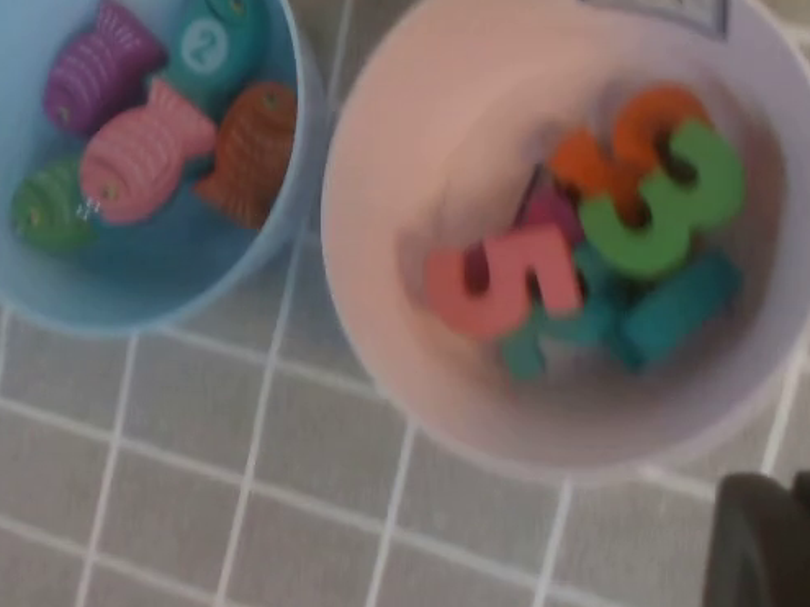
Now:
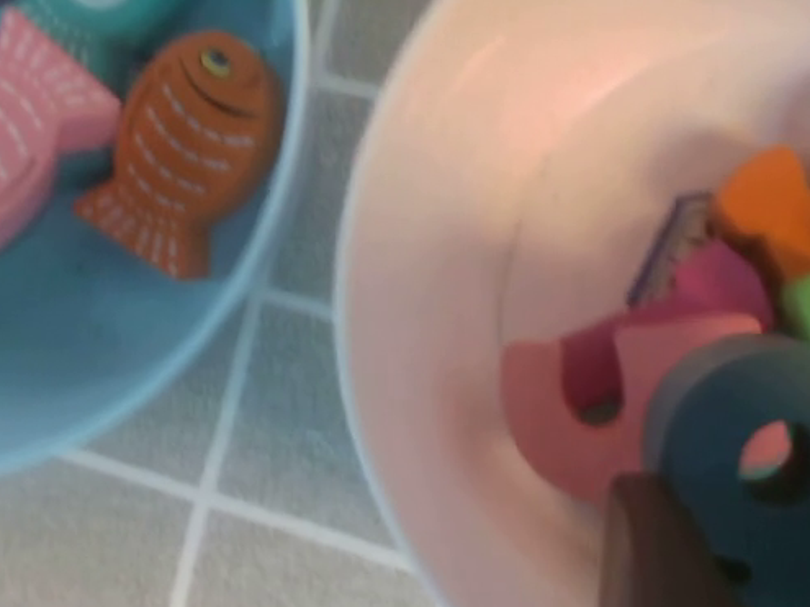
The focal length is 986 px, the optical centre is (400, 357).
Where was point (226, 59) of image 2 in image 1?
[275, 98]
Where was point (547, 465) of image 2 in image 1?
[452, 318]
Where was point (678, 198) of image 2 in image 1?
[537, 164]
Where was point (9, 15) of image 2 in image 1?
[154, 80]
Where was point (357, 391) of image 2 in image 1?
[335, 272]
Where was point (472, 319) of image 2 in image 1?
[417, 241]
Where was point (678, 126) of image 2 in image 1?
[534, 122]
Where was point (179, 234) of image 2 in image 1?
[250, 200]
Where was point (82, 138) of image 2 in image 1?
[195, 148]
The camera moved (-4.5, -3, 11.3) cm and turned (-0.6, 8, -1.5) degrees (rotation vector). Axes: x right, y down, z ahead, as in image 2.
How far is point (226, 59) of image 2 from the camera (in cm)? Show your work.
Match in image 1: (275, 98)
Lens distortion: small
Corrected for the turn = (275, 98) rotated by (0.6, -8, 1.5) degrees = (138, 74)
Shift in x = 138 - 226 = -88 px
Pixels from centre = 138 - 400 = -262 px
Depth = (focal length × move right - pixels from centre × move ahead) / shift = (986 × (-4.5) - (-262) × 11.3) / (-88) = (-4437 - (-2960.6)) / (-88) = -1476.4 / (-88) = 16.8 cm
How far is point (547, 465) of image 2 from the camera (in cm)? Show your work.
Match in image 1: (452, 318)
Lens distortion: small
Corrected for the turn = (452, 318) rotated by (0.6, -8, 1.5) degrees = (315, 307)
Shift in x = 315 - 547 = -232 px
Pixels from centre = 315 - 400 = -85 px
Depth = (focal length × move right - pixels from centre × move ahead) / shift = (986 × (-4.5) - (-85) × 11.3) / (-232) = (-4437 - (-960.5)) / (-232) = -3476.5 / (-232) = 15.0 cm
